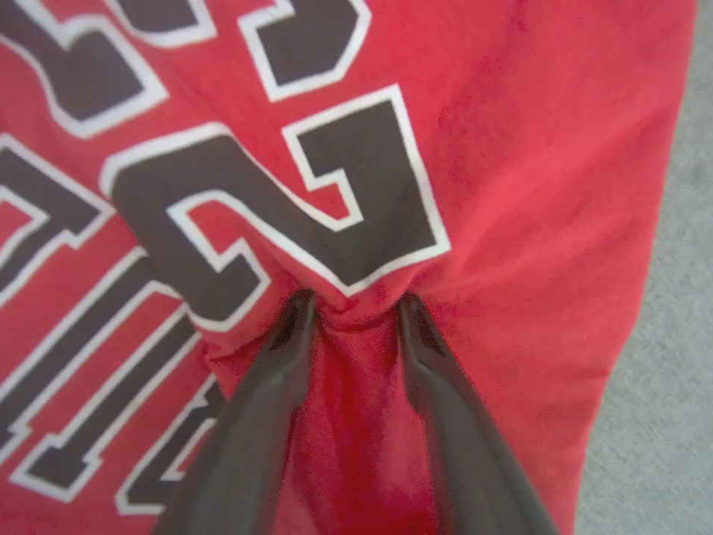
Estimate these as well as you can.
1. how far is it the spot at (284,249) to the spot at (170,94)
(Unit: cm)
4.3 centimeters
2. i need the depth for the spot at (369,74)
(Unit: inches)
3.5 inches
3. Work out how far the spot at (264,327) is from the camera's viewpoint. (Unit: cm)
9.3 centimeters
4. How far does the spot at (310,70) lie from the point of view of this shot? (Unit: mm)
87 millimeters
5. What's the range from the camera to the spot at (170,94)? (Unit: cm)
8.0 centimeters
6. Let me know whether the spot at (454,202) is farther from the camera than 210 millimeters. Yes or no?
no
